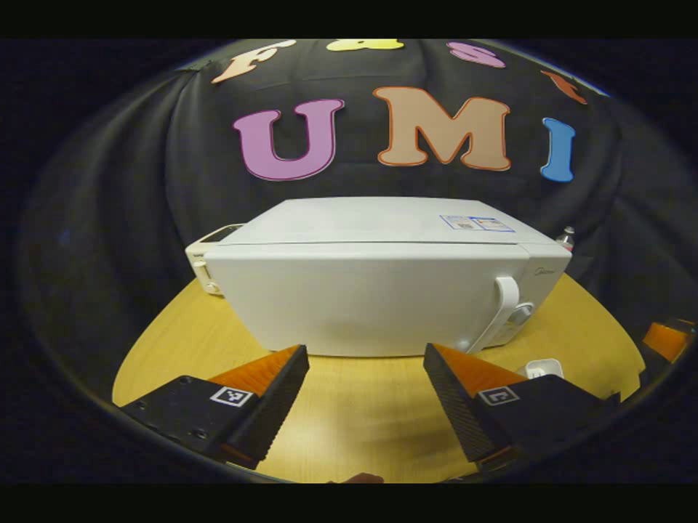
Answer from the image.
the white microwave oven near [373, 291] depth estimate (cm) ... 23
the point at [400, 115] depth estimate (cm) ... 42
the point at [309, 292] depth estimate (cm) ... 24
the point at [201, 170] depth estimate (cm) ... 53
the point at [329, 362] depth estimate (cm) ... 33
